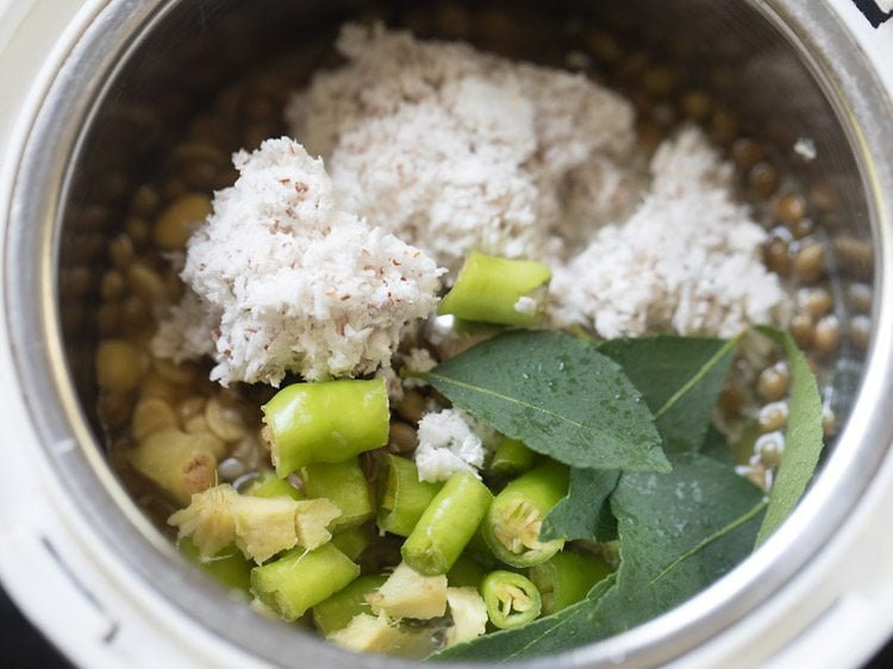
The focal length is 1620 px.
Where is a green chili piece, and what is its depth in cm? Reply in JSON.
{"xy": [325, 421], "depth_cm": 21.3}
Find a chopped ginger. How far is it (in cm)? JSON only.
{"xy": [253, 523], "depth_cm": 21.6}
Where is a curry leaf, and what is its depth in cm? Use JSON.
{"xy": [651, 558], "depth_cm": 21.7}
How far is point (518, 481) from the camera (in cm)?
22.4
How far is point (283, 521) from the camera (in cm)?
21.6
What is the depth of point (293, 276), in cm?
21.3
